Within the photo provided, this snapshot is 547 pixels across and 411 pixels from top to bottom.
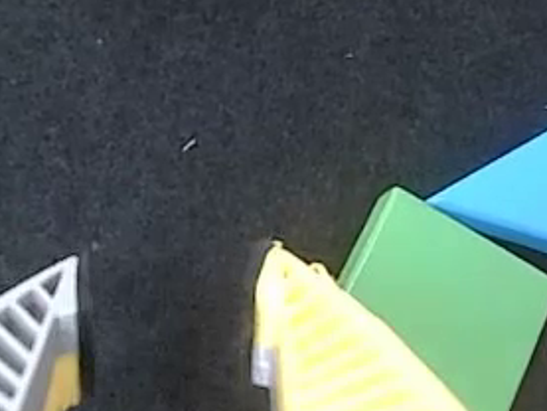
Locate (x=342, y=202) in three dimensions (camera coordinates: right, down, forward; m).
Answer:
(0.013, -0.001, 0.177)

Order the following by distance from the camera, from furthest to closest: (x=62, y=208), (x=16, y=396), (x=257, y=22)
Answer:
(x=257, y=22)
(x=62, y=208)
(x=16, y=396)

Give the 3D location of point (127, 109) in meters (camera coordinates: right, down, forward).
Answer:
(-0.028, -0.018, 0.171)

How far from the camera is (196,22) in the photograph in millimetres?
179

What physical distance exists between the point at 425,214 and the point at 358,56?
38 millimetres

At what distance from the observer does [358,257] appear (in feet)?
0.54

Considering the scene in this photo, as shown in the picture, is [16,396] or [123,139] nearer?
[16,396]

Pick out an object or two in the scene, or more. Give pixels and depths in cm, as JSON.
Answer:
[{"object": "light blue triangle", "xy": [536, 190], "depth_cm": 18.2}, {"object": "green square", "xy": [457, 301], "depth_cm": 16.7}]

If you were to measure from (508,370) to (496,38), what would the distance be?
70 millimetres

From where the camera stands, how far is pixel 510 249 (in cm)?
18.5

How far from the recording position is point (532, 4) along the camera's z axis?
0.657 ft

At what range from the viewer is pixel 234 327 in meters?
0.17

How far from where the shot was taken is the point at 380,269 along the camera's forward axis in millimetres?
165

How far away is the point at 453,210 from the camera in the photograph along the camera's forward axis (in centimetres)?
17.8

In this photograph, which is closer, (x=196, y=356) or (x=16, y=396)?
(x=16, y=396)

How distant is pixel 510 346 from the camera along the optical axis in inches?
6.60

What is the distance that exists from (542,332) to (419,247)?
0.105 feet

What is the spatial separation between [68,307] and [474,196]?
0.09 metres
